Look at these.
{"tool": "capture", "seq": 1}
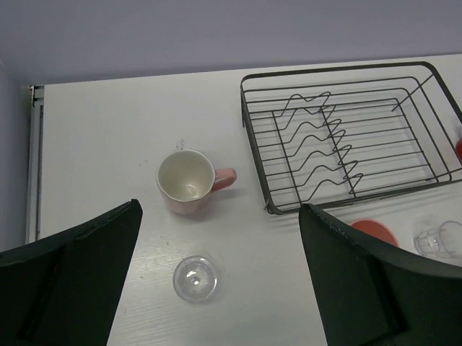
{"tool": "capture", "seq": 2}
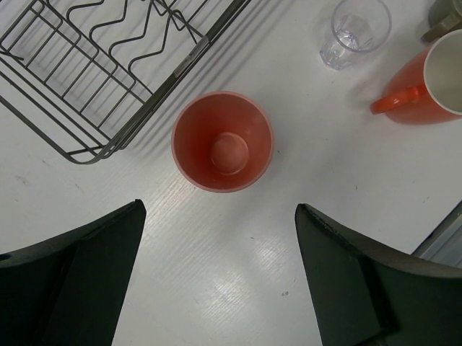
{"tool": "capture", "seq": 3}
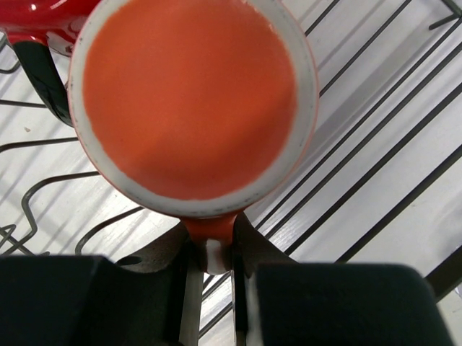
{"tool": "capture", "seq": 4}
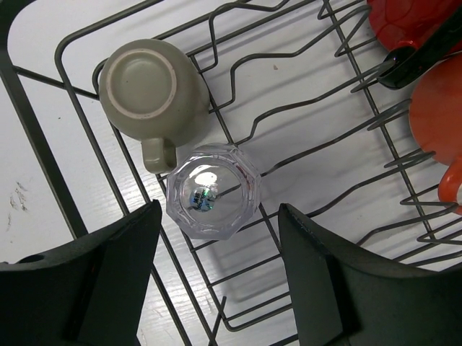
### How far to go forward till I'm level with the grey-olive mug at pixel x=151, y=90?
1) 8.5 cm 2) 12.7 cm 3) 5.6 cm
3) 5.6 cm

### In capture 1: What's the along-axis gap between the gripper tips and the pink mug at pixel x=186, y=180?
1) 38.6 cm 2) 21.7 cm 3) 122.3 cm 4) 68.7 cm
2) 21.7 cm

